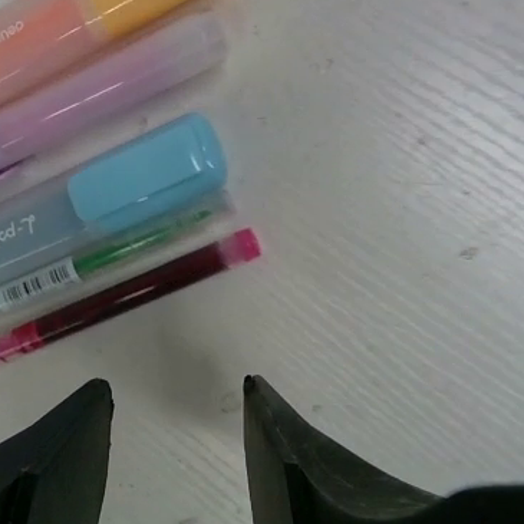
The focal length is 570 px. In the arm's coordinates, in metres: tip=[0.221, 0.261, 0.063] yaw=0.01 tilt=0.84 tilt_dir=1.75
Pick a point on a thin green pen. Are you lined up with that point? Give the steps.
Thin green pen: pixel (105, 257)
Where the gripper would land if lowered straight down: (199, 371)
Error right in the image ≈ -0.028 m
Error up in the image ≈ 0.036 m
Image right, in the arm's axes = (cos(yaw), sin(yaw)) = (cos(0.01), sin(0.01)) = (1.000, 0.010)
Image up, in the arm's axes = (-sin(yaw), cos(yaw)) = (-0.010, 1.000)
Move = error right * image right + error up * image up = -0.028 * (1.000, 0.010) + 0.036 * (-0.010, 1.000) = (-0.028, 0.036) m
Goal = tip + move = (0.221, 0.261) + (-0.028, 0.036) = (0.193, 0.297) m
Distance to move = sqrt((-0.028)^2 + 0.036^2) = 0.046 m
Lined up (within 0.02 m)? 0.046 >= 0.02, so no
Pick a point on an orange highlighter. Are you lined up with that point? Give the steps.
Orange highlighter: pixel (83, 9)
Where the gripper would land if lowered straight down: (199, 371)
Error right in the image ≈ -0.026 m
Error up in the image ≈ 0.104 m
Image right, in the arm's axes = (cos(yaw), sin(yaw)) = (cos(0.01), sin(0.01)) = (1.000, 0.010)
Image up, in the arm's axes = (-sin(yaw), cos(yaw)) = (-0.010, 1.000)
Move = error right * image right + error up * image up = -0.026 * (1.000, 0.010) + 0.104 * (-0.010, 1.000) = (-0.027, 0.104) m
Goal = tip + move = (0.221, 0.261) + (-0.027, 0.104) = (0.194, 0.365) m
Distance to move = sqrt((-0.027)^2 + 0.104^2) = 0.107 m
Lined up (within 0.02 m)? 0.107 >= 0.02, so no
